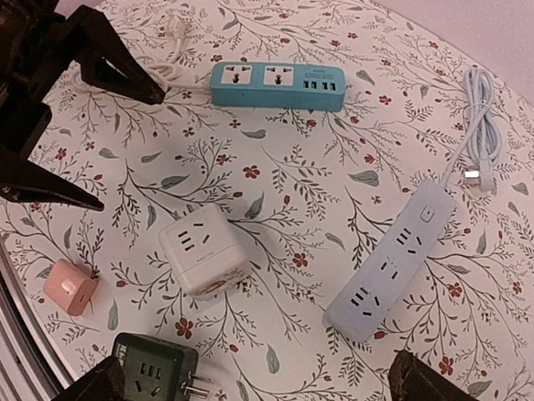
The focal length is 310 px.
Question: If this photo were rotated 90 degrees counterclockwise, would the white plug near x=206, y=255 end up above or below the pink plug near x=70, y=287? Answer in JSON.
Answer: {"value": "above"}

Question: The adapter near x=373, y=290 never gets reached by a sideways scan starting at the image centre if the scan goes which way, right or left? Answer in JSON.
Answer: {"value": "left"}

Question: If image x increased to the left instead, would the x of the adapter minus the x of the pink plug near x=70, y=287 be positive or negative? Answer in JSON.
Answer: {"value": "negative"}

